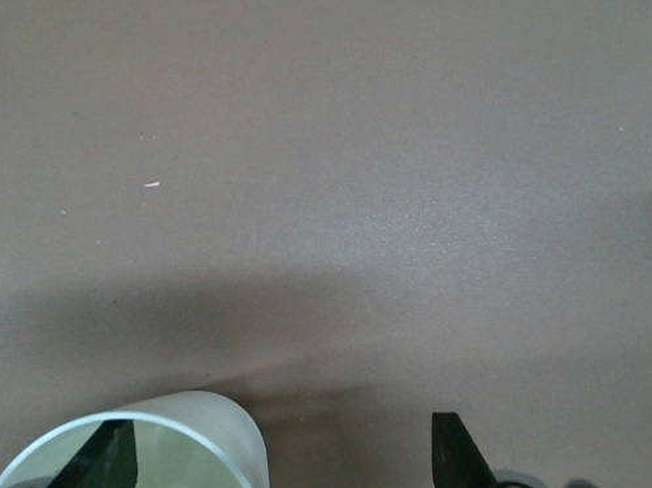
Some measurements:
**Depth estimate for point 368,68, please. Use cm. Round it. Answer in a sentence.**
In this image, the depth of point 368,68 is roughly 21 cm.

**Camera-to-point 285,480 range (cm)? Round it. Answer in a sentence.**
Point 285,480 has a depth from the camera of 20 cm.

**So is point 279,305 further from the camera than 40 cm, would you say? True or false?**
false

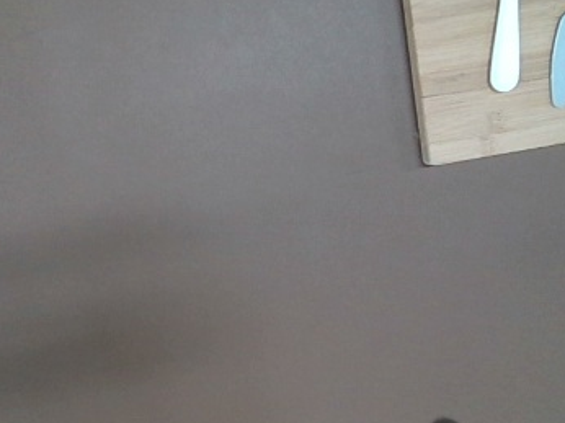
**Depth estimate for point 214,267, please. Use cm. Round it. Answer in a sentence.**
In this image, the depth of point 214,267 is roughly 52 cm.

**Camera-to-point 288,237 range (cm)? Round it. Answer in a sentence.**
Point 288,237 has a depth from the camera of 53 cm.

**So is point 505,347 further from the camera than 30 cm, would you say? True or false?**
true

